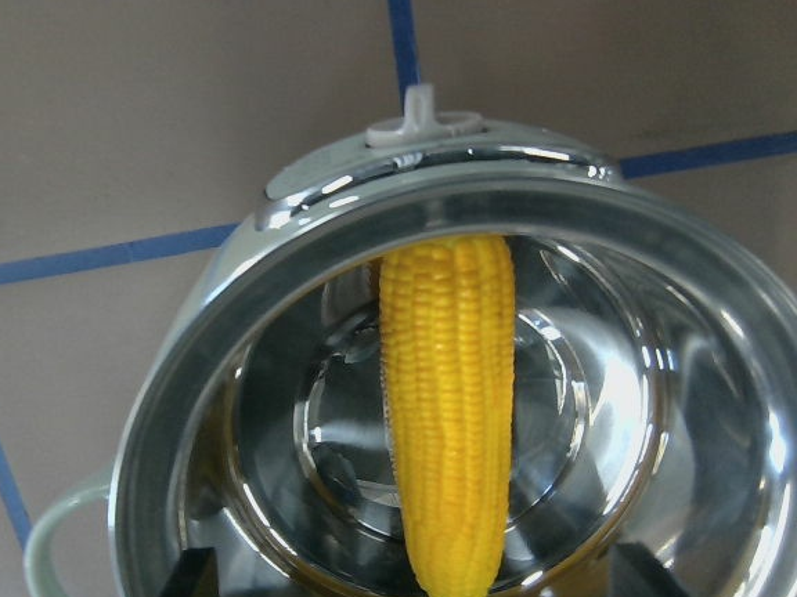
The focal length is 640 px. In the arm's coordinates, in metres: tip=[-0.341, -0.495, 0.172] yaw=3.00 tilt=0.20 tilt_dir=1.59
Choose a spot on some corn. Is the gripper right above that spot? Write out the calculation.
Corn: pixel (444, 288)
Spot straight below the gripper: (381, 407)
Error right in the image ≈ 0.021 m
Error up in the image ≈ 0.050 m
Image right, in the arm's axes = (cos(yaw), sin(yaw)) = (cos(3.00), sin(3.00)) = (-0.990, 0.141)
Image up, in the arm's axes = (-sin(yaw), cos(yaw)) = (-0.141, -0.990)
Move = error right × image right + error up × image up = 0.021 × (-0.990, 0.141) + 0.050 × (-0.141, -0.990) = (-0.028, -0.047) m
Goal = tip + move = (-0.341, -0.495) + (-0.028, -0.047) = (-0.369, -0.542) m
Length of the move = √((-0.028)² + (-0.047)²) = 0.055 m
Lined up (within 0.02 m)? 0.055 ≥ 0.02, so no
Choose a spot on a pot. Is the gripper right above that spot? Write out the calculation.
Pot: pixel (656, 346)
Spot straight below the gripper: (381, 407)
Error right in the image ≈ 0.108 m
Error up in the image ≈ 0.021 m
Image right, in the arm's axes = (cos(yaw), sin(yaw)) = (cos(3.00), sin(3.00)) = (-0.990, 0.141)
Image up, in the arm's axes = (-sin(yaw), cos(yaw)) = (-0.141, -0.990)
Move = error right × image right + error up × image up = 0.108 × (-0.990, 0.141) + 0.021 × (-0.141, -0.990) = (-0.110, -0.006) m
Goal = tip + move = (-0.341, -0.495) + (-0.110, -0.006) = (-0.451, -0.501) m
Length of the move = √((-0.110)² + (-0.006)²) = 0.110 m
Lined up (within 0.02 m)? 0.110 ≥ 0.02, so no
